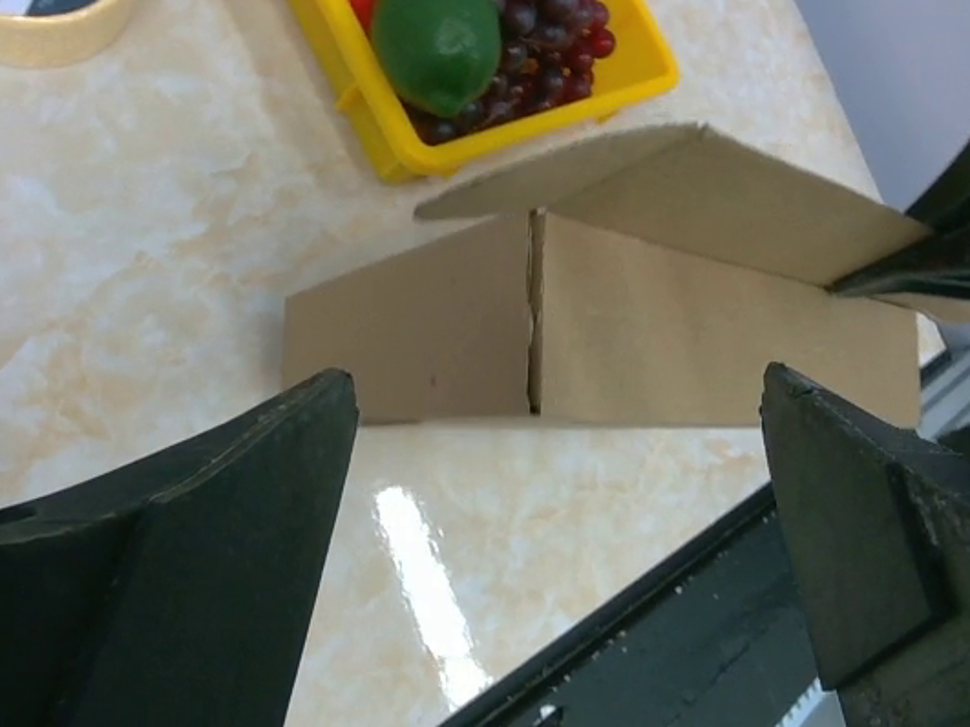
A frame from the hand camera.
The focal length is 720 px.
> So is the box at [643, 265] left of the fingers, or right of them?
Right
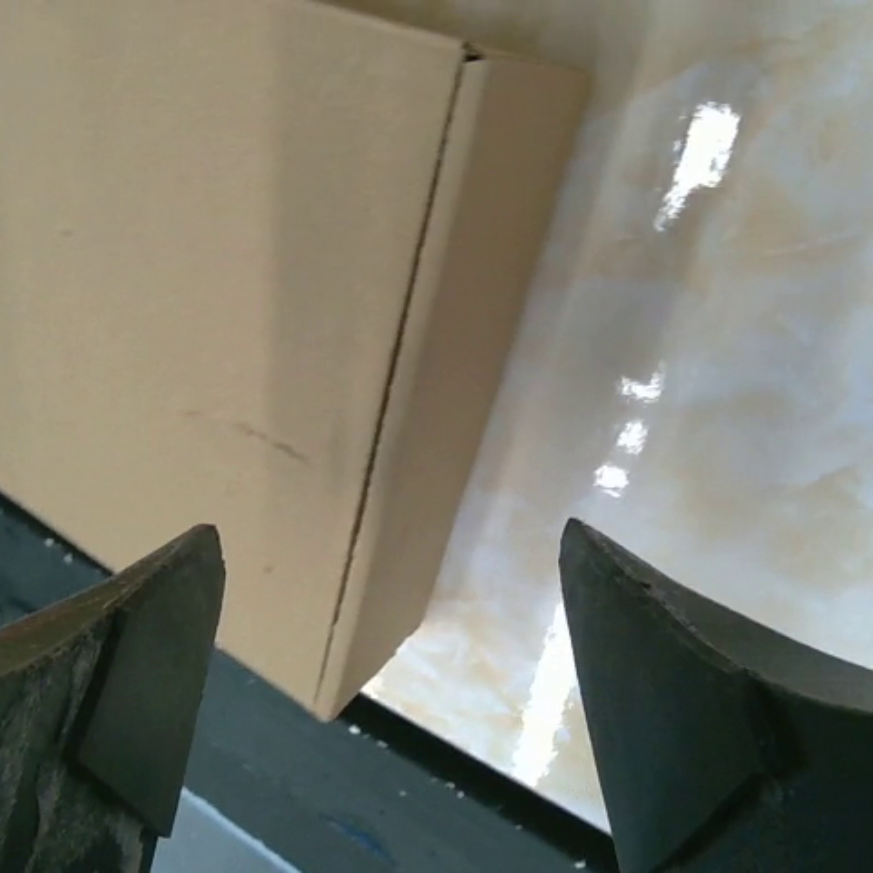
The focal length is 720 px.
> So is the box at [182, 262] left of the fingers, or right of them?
Left
